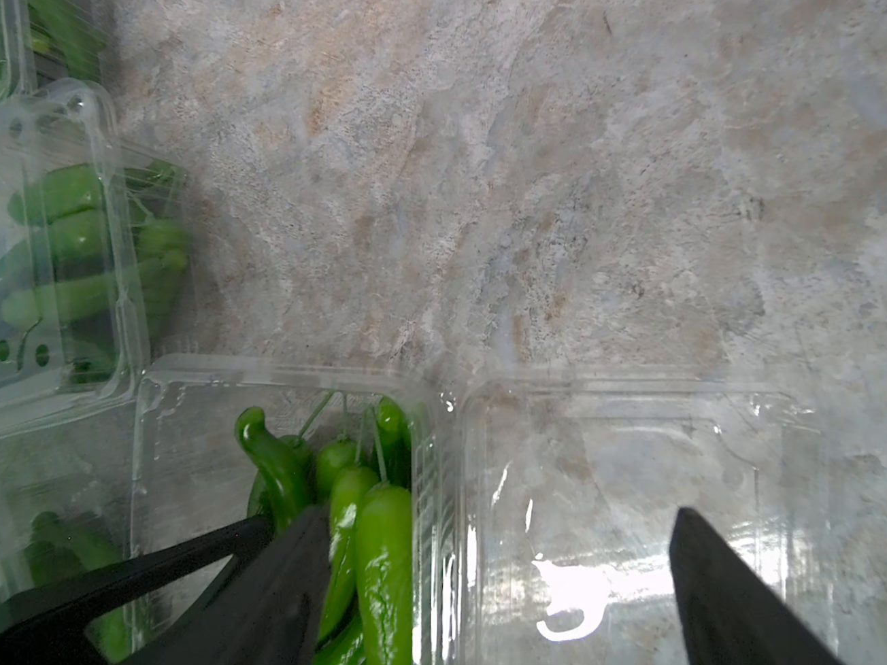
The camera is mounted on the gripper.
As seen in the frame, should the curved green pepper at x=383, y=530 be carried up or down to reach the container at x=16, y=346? up
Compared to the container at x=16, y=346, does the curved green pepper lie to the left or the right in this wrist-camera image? right
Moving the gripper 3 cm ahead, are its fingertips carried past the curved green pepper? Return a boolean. false
